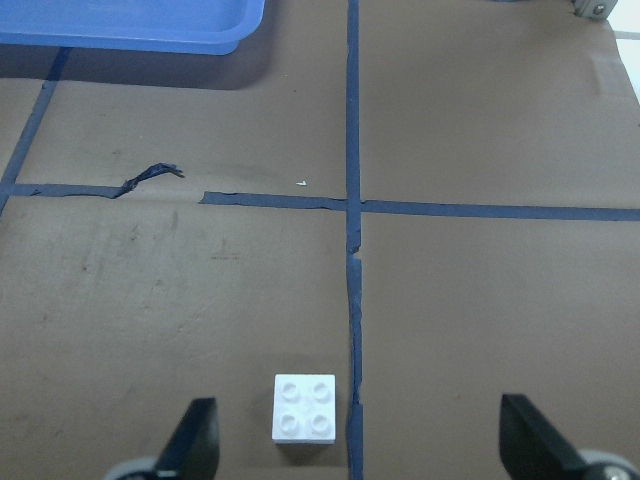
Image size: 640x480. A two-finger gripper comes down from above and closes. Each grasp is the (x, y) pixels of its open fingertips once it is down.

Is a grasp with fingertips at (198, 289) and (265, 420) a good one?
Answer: No

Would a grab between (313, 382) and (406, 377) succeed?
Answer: No

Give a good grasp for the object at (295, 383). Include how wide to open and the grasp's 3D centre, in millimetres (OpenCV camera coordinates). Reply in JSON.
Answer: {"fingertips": [[254, 411], [352, 412]], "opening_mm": 53, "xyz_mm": [-12, 95, 249]}

